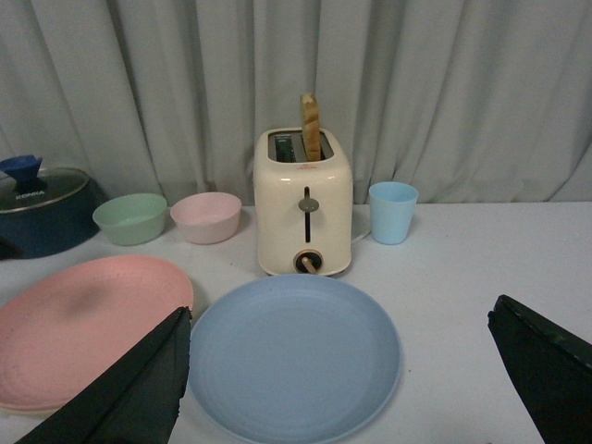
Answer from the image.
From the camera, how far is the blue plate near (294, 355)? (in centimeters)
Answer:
40.4
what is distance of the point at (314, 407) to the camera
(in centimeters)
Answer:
35.0
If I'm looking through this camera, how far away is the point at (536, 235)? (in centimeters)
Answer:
62.2
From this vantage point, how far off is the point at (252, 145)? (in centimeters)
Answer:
63.9
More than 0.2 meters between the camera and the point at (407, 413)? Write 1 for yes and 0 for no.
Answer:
1
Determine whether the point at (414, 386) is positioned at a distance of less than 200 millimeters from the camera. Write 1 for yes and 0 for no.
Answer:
0
